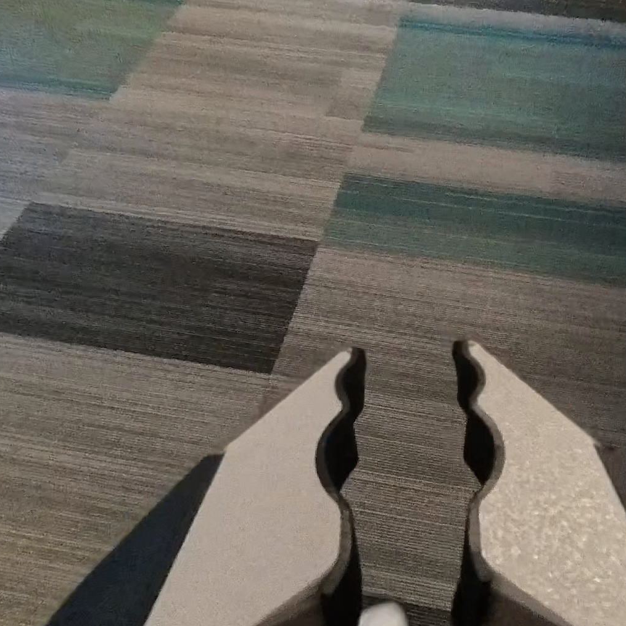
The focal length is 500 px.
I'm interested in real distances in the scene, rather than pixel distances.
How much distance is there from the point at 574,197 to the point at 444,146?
46.7 cm

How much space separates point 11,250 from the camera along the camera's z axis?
1.71m

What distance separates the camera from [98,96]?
213.5 cm

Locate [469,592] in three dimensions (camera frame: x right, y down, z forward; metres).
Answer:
(0.024, 0.042, 0.066)

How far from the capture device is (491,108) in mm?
1796

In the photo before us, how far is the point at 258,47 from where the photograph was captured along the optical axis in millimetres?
2211

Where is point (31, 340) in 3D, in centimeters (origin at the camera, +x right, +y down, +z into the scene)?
(-68.6, 9.8, 148.3)

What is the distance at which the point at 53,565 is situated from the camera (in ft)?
3.61

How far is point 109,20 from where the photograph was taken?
2458 mm

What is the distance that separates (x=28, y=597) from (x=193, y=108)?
62.78 inches

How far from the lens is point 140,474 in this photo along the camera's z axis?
118.8cm

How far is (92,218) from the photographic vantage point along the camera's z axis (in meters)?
1.74

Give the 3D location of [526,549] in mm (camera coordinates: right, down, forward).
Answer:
(32, 35, 64)

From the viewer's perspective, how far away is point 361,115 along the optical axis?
1.87 meters
